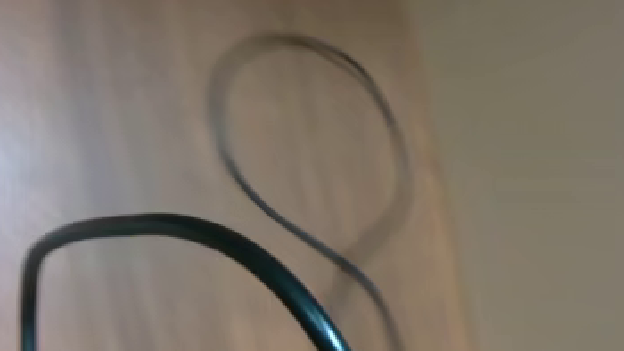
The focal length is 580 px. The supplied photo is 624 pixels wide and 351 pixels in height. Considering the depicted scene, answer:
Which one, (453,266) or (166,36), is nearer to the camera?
(166,36)

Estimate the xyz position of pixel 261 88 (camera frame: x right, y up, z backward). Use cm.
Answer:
(-3.1, 5.6, -38.9)

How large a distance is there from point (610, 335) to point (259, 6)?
0.321 meters

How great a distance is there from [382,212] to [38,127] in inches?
8.96

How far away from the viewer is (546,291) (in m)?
0.387

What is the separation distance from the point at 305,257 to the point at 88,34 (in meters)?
0.177

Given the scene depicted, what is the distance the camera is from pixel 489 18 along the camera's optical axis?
1.397ft

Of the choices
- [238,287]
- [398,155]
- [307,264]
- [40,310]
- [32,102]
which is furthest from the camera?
[398,155]

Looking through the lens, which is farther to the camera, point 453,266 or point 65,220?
point 453,266

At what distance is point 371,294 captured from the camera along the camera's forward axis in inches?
15.72

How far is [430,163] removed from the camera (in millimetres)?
470

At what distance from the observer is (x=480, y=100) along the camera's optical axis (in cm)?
43.3

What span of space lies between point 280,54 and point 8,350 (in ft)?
0.788

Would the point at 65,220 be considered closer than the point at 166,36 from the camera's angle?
Yes

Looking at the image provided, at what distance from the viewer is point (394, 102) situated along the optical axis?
464mm

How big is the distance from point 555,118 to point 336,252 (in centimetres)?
17.6

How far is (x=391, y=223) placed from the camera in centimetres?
42.8

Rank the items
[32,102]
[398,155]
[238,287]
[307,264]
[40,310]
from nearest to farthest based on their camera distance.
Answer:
[40,310]
[32,102]
[238,287]
[307,264]
[398,155]

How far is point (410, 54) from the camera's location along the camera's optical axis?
487 millimetres

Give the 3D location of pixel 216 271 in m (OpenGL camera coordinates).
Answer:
(-0.053, -0.055, -0.336)

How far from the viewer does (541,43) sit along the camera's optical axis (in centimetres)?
39.2

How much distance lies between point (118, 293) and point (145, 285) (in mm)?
14

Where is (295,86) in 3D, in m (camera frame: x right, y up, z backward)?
(-0.010, 0.061, -0.407)
